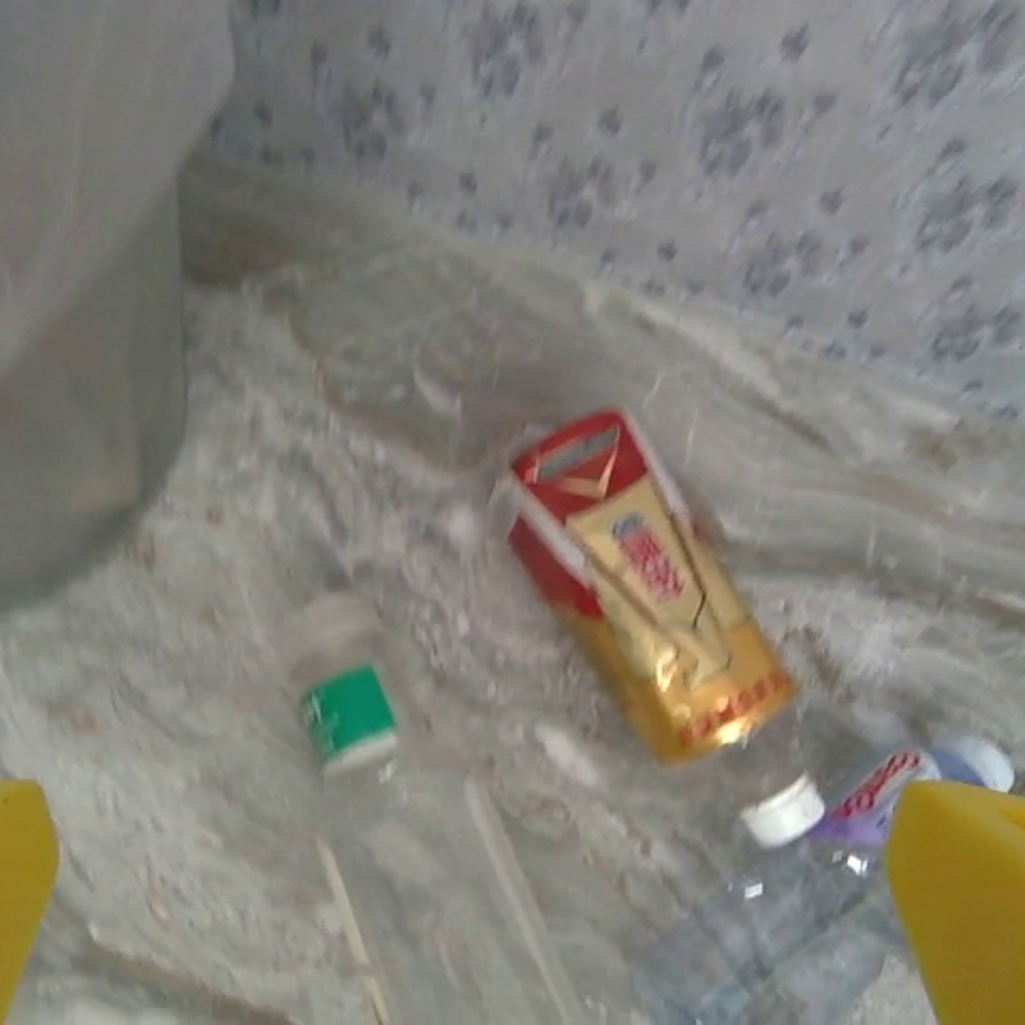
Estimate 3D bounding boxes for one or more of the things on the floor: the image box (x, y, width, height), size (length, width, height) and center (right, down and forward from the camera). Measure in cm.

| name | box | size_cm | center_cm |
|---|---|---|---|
| red and gold carton | [498, 410, 299, 352] | [13.5, 5.9, 6.7] | [4.6, 3.6, 35.7] |

